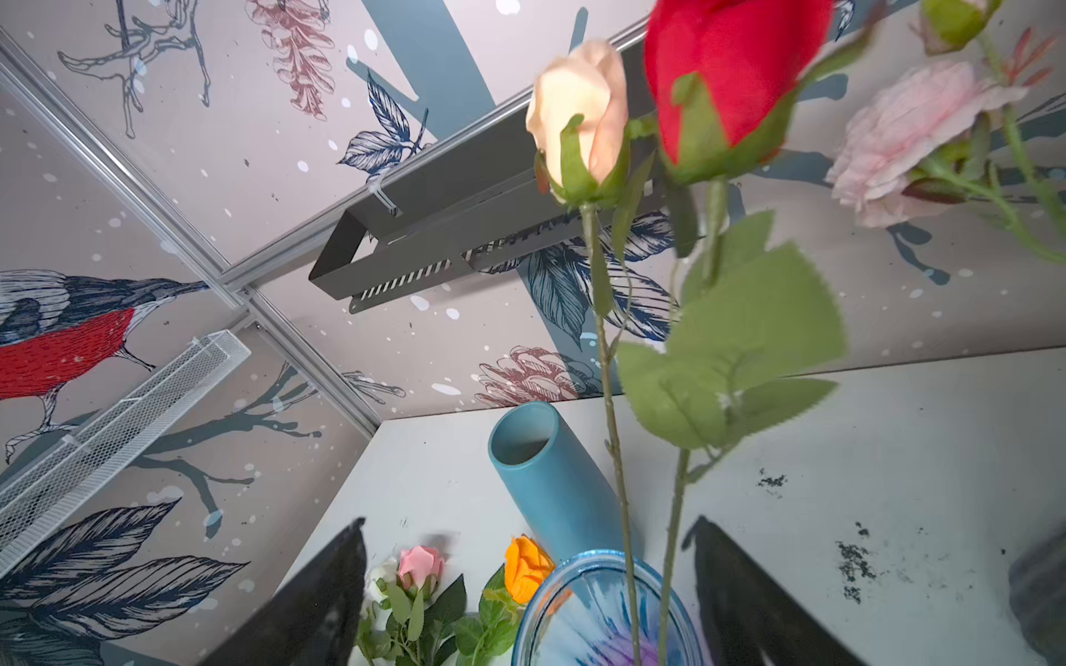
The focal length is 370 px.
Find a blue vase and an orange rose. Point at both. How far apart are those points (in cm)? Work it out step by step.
Blue vase: pixel (568, 503), depth ≈ 32.7 cm
Orange rose: pixel (531, 565), depth ≈ 42.1 cm
Offset across the image ≈ 11.1 cm
Depth offset = 42.1 - 32.7 = 9.4 cm
Straight-line distance = √(offset across the image² + depth offset²) = √(11.1² + 9.4²) = 14.5 cm
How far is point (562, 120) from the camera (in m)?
0.155
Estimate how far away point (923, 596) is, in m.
0.302
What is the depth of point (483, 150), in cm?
39.6
